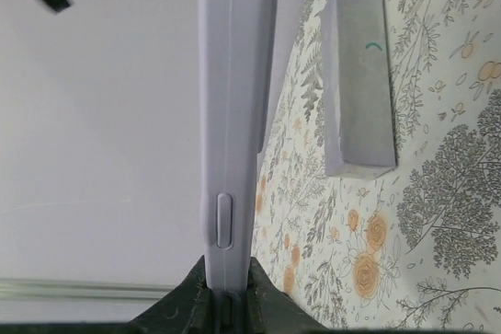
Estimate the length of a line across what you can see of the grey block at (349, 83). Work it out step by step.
Actual size ~ 5.4 cm
Endpoints: (324, 85), (389, 82)
Apparent size = sqrt((389 - 324)**2 + (85 - 82)**2) = 65 px
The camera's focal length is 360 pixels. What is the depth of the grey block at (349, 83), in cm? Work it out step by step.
Distance = focal length * actual size / apparent size = 360 * 5.4 / 65 = 29.9 cm
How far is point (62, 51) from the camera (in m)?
0.508
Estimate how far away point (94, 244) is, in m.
0.707
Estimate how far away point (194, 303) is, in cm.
9.0
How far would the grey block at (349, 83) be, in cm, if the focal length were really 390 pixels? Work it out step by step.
Distance = focal length * actual size / apparent size = 390 * 5.4 / 65 = 32.4 cm
